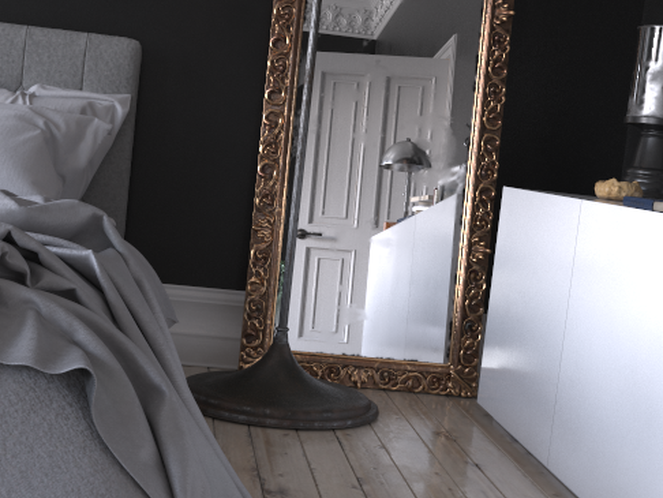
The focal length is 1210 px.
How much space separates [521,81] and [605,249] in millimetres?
1816

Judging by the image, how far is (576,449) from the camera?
3.50m

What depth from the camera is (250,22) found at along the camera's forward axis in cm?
495

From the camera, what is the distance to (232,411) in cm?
411

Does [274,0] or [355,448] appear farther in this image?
[274,0]

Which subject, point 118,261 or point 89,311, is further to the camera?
point 118,261

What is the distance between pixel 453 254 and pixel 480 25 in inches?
37.3

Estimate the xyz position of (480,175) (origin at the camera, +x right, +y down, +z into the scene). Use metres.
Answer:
(0.62, -0.30, 4.98)

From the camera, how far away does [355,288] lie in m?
4.93

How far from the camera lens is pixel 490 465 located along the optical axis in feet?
12.7

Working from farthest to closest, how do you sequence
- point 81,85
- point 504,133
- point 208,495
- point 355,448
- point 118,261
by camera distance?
point 504,133
point 81,85
point 355,448
point 118,261
point 208,495

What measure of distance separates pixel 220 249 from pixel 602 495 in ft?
7.33

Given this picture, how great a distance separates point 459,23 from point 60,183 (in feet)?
5.75

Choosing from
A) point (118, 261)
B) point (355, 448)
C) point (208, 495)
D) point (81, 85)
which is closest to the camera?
point (208, 495)

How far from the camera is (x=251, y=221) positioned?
503cm

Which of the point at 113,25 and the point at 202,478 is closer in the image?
the point at 202,478

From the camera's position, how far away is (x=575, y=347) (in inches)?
142

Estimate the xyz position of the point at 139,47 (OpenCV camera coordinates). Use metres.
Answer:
(-0.75, -0.79, 4.78)

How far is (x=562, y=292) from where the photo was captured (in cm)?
377

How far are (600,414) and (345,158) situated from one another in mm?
1910

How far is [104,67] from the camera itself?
4741mm

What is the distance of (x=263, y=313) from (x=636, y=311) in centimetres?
202

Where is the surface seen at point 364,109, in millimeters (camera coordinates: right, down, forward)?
(136, -564, 4923)
